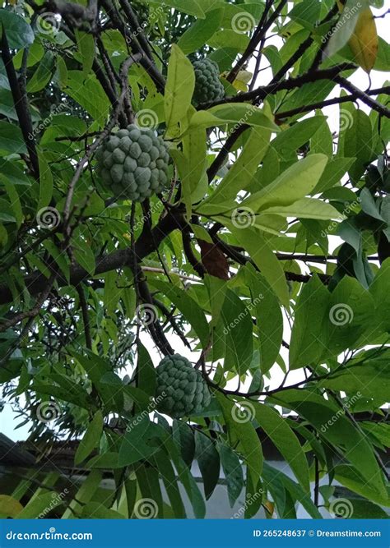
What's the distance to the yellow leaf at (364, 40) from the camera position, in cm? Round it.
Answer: I'd say 88 centimetres.
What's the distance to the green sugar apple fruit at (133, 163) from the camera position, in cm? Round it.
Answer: I'd say 79 centimetres.
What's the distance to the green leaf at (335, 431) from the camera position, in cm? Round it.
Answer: I'd say 87 centimetres.
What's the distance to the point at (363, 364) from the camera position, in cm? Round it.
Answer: I'd say 89 centimetres.
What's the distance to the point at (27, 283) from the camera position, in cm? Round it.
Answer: I'd say 106 centimetres.
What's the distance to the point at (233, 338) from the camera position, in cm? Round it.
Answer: I'd say 91 centimetres.
